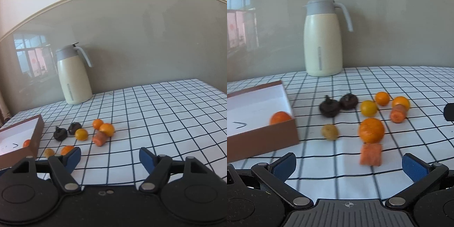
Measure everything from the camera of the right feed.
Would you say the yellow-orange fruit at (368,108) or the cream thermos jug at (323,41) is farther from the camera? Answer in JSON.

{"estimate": "cream thermos jug"}

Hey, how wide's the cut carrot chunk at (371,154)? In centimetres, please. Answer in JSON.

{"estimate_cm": 2.6}

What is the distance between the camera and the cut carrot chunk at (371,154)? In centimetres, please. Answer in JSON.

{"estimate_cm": 19.8}

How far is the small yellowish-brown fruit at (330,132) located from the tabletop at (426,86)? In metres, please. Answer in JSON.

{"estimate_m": 0.344}

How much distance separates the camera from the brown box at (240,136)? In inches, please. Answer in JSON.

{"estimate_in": 7.6}

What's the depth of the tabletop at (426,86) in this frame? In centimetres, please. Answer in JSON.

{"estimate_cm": 44.2}

